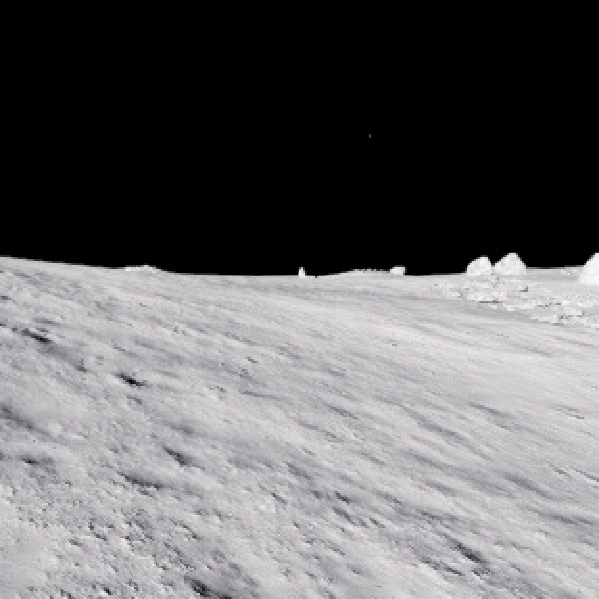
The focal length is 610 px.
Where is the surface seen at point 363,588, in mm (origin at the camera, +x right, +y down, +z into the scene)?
(681, 3046, 6683)

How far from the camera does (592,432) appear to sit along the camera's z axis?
48.7 feet

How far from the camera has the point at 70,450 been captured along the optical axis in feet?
26.8

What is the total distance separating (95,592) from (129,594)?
30 cm

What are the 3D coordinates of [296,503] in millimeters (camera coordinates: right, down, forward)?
(-37, 2665, 8215)

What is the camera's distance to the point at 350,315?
26063 mm

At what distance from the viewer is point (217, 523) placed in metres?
7.24

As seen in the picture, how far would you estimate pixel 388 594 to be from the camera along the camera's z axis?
6.69m

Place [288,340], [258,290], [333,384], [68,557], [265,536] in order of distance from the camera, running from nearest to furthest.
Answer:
[68,557], [265,536], [333,384], [288,340], [258,290]

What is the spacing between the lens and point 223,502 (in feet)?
25.5

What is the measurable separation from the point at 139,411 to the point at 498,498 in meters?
6.00

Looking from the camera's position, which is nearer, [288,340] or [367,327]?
[288,340]

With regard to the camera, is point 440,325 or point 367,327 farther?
point 440,325

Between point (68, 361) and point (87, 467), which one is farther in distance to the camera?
point (68, 361)

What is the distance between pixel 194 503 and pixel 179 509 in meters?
0.26

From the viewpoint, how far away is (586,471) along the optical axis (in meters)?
12.3

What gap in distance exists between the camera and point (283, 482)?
879 centimetres

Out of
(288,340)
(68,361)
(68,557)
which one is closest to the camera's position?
(68,557)

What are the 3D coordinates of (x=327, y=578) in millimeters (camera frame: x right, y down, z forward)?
(295, 2946, 6685)

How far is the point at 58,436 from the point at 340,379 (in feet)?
27.1

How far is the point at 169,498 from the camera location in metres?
7.53

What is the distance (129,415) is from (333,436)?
3616 mm

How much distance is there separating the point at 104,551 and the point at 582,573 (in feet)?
20.1
